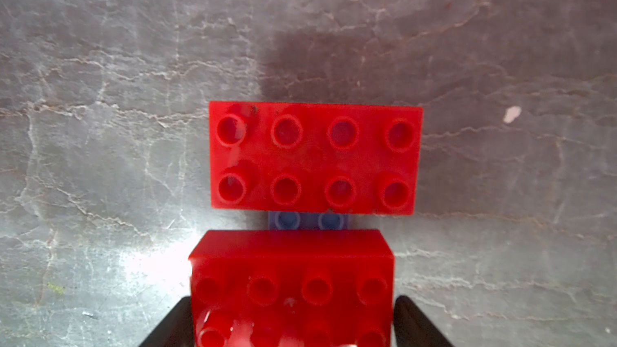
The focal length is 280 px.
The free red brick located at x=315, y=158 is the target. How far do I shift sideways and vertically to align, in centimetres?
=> 0.5 cm right; 5.2 cm up
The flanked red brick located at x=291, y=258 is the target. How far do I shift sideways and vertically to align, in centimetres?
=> 0.2 cm left; 2.2 cm up
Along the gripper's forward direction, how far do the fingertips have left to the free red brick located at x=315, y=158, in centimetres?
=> 1.0 cm
